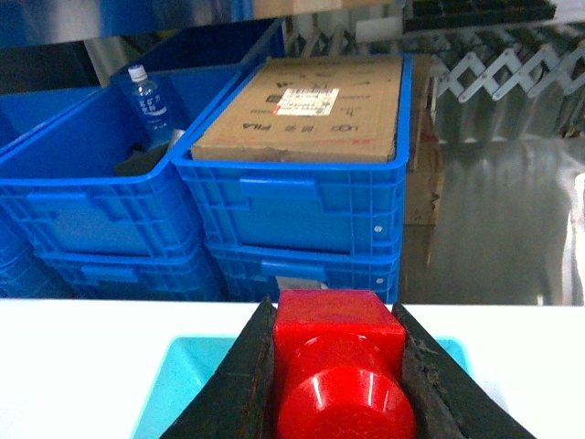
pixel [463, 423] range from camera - 6.2 centimetres
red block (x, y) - [340, 367]
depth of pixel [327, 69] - 71.2 centimetres
